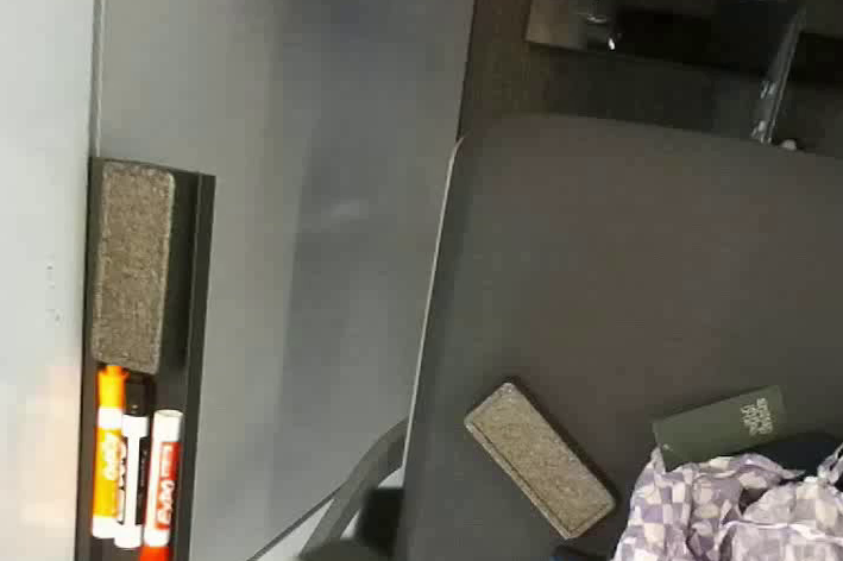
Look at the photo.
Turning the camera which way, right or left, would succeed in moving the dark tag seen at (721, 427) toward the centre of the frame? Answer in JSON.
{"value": "right"}
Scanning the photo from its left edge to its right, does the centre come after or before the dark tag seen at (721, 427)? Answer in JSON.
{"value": "before"}
